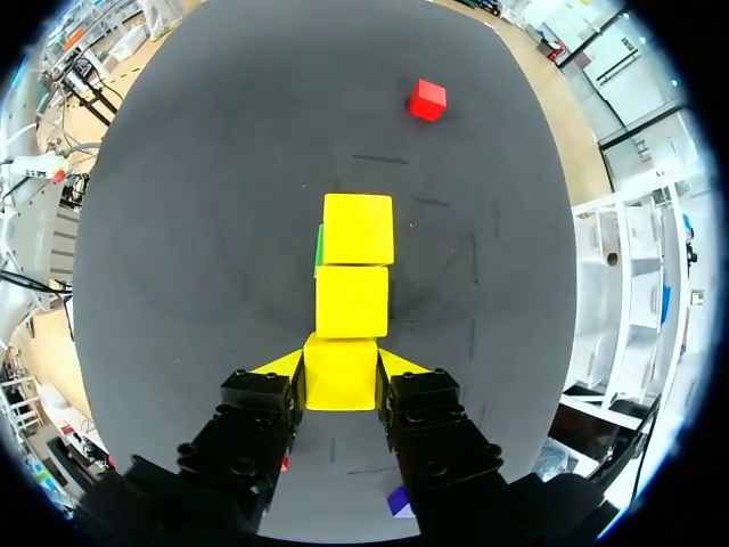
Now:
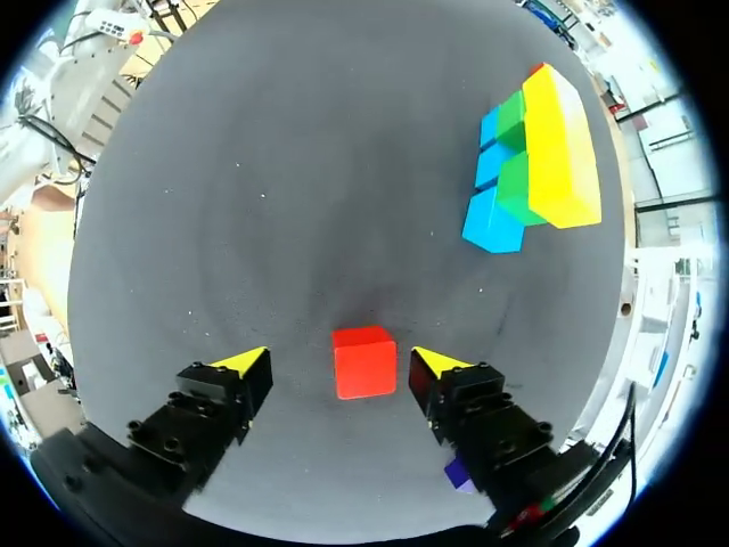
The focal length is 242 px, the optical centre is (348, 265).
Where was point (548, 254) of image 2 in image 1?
[428, 336]
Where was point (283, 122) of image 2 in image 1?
[170, 304]
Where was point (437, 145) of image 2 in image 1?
[278, 289]
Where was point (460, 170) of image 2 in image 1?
[303, 305]
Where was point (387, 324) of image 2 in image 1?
hidden
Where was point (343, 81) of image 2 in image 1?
[195, 249]
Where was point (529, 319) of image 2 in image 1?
hidden
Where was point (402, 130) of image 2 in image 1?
[246, 287]
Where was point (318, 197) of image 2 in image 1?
[209, 359]
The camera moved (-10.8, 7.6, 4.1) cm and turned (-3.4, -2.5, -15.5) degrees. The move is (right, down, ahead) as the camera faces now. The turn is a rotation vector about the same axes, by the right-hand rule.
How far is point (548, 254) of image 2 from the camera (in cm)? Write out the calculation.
Same point in image 1: (428, 336)
Lens distortion: too large to triangulate
Estimated depth ≈ 15.1 cm
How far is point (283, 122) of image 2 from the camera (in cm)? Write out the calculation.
Same point in image 1: (170, 304)
Lens distortion: too large to triangulate
Estimated depth ≈ 13.4 cm
